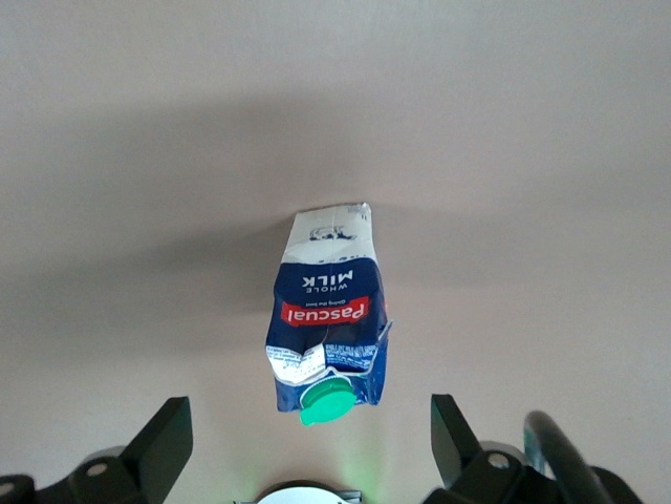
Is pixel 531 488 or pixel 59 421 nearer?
pixel 531 488

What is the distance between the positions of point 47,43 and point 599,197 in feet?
1.666

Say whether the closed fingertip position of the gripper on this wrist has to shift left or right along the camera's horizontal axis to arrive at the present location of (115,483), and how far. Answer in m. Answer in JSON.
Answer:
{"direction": "left", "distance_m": 0.043}

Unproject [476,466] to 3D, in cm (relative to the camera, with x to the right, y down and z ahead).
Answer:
(3.5, 5.4, 10.3)

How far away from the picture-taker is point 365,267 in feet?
0.921

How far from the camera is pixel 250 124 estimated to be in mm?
352

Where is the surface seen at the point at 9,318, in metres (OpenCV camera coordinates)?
(-0.345, 0.068, 0.422)

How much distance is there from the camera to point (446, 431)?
12.7cm

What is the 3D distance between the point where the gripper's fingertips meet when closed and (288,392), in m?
0.067

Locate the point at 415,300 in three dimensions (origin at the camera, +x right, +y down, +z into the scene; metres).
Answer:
(0.085, 0.052, 0.444)

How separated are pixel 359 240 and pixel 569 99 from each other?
0.232 meters

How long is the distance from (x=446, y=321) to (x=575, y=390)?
0.220 metres

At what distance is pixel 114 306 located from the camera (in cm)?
42.4

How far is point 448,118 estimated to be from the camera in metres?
0.359

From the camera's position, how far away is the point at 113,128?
34.6 centimetres

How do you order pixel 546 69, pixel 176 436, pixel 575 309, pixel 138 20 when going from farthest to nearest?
pixel 575 309 → pixel 546 69 → pixel 138 20 → pixel 176 436

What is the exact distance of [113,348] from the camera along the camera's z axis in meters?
0.449

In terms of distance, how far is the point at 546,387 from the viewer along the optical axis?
518 millimetres

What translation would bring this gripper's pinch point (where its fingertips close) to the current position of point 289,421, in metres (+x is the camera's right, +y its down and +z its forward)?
(-0.051, 0.155, 0.353)

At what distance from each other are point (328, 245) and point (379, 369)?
11.0 cm

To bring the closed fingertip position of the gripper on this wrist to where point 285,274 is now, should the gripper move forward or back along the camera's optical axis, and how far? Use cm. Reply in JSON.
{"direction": "forward", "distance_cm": 12.2}

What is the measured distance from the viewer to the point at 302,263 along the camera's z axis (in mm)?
297

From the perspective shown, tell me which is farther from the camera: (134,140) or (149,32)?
(134,140)

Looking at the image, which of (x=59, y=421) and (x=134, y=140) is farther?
(x=59, y=421)

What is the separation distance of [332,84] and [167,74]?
13.6 centimetres

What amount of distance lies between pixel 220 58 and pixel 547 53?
27.3 centimetres

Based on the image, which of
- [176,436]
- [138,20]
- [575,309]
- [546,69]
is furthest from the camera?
[575,309]
